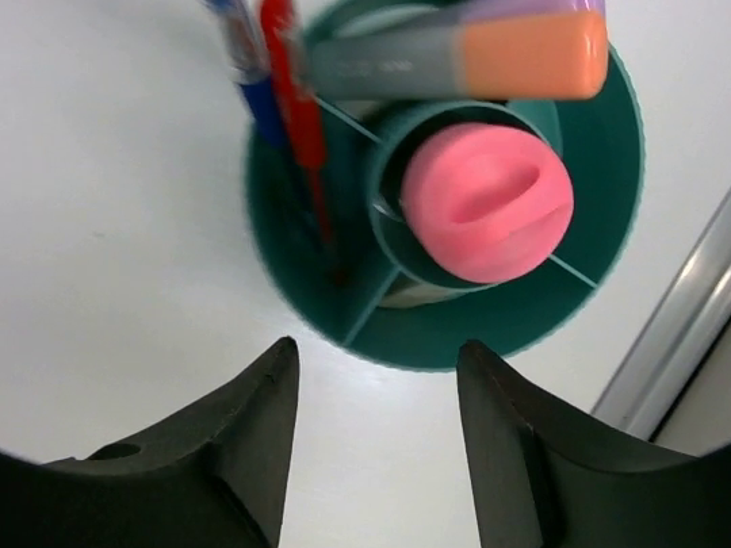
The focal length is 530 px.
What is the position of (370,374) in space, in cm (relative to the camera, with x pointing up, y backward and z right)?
(-6.0, -32.1, 0.3)

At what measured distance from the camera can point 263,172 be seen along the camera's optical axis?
7.79 inches

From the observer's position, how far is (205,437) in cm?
8.1

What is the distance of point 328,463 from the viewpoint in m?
0.340

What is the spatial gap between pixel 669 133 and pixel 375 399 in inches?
9.02

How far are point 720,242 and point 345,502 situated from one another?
0.293 meters

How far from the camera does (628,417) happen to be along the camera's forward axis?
368 mm

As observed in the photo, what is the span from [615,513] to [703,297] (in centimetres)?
35.4

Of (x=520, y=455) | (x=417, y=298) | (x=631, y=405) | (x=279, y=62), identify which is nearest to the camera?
(x=520, y=455)

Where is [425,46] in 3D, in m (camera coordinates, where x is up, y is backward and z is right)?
(0.074, -0.171, 0.020)

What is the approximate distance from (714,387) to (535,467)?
384 mm

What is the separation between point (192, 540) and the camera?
2.58 inches

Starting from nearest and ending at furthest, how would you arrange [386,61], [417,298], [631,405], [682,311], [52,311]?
[386,61] → [417,298] → [52,311] → [682,311] → [631,405]

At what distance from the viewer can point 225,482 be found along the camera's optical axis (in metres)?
0.078

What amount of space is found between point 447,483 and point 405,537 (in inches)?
2.01

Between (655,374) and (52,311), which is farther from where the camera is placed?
(655,374)

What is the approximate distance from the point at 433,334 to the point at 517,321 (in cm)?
3.8

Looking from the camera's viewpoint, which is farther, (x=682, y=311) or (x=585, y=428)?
(x=682, y=311)

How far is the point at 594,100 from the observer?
20.1cm

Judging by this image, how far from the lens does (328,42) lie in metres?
0.203

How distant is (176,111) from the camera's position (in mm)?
267

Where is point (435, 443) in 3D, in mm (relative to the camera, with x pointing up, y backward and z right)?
(-109, -341, 45)

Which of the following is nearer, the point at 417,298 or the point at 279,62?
the point at 279,62
